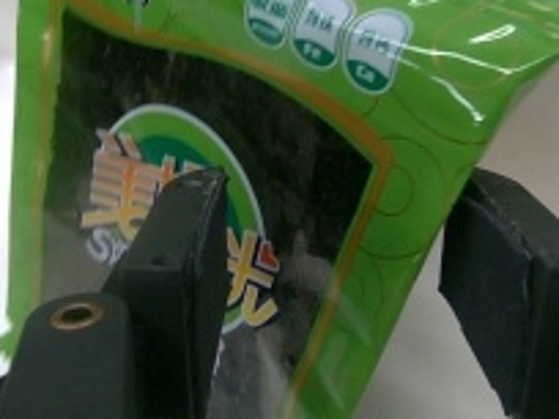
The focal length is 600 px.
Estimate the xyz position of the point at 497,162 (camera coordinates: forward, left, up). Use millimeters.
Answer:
(154, -57, 12)

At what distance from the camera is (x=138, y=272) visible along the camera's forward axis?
0.07 m

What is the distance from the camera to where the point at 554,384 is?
75mm

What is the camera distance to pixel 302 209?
0.09 meters

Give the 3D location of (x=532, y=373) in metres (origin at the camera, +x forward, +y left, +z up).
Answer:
(0.075, -0.033, -0.021)

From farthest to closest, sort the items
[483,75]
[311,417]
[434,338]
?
[434,338], [311,417], [483,75]

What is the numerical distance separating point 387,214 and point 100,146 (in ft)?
0.23

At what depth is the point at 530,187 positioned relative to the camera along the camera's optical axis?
0.514 ft

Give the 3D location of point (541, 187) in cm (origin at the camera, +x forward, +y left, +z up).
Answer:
(15.5, -6.9, 0.6)

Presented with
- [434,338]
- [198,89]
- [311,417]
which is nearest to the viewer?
[198,89]

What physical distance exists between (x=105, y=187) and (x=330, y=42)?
0.195 feet

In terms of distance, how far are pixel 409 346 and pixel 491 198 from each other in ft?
0.28

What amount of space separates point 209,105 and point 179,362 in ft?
0.14

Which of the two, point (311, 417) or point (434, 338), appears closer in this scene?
point (311, 417)

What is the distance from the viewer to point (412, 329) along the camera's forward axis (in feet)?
0.54

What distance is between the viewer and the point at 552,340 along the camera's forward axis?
0.07 metres

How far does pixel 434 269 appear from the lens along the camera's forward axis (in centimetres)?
16.8

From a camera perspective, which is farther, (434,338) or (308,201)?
(434,338)

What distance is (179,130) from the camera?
108mm

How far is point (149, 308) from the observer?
7.3 cm

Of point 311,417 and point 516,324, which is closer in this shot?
point 516,324
